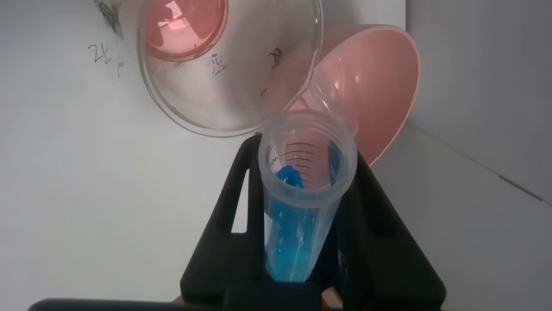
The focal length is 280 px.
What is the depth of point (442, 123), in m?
0.363
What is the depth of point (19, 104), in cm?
16.7
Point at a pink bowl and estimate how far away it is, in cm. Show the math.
Position in the image: (371, 67)
Edge pixels: (340, 104), (419, 53)
Size in the image = sqrt((419 - 340)**2 + (104 - 53)**2) = 94 px
Actual size ~ 8.5 cm
Distance from the camera = focal length * actual size / size in the image = 280 * 8.5 / 94 = 25.3 cm
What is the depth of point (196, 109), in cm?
23.1
